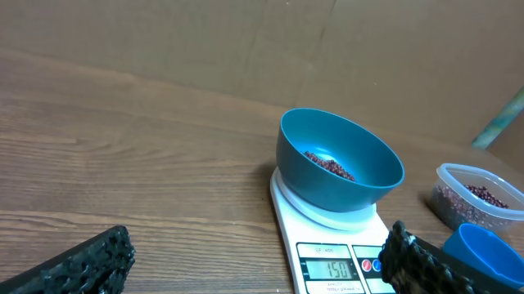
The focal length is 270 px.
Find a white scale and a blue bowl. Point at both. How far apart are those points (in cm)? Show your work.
White scale: at (333, 240), depth ≈ 31.0 cm
Blue bowl: at (317, 131), depth ≈ 41.6 cm
Gap in the image plane ≈ 13.3 cm
Depth gap = 41.6 - 31.0 = 10.6 cm
Distance = sqrt(gap in the image plane^2 + depth gap^2) = sqrt(13.3^2 + 10.6^2) = 17.0 cm
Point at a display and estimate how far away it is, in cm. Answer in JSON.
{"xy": [324, 269], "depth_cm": 27.7}
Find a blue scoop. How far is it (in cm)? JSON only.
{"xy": [477, 241], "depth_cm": 38.6}
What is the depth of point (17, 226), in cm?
23.4
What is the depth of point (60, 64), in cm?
50.0
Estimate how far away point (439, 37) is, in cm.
64.9
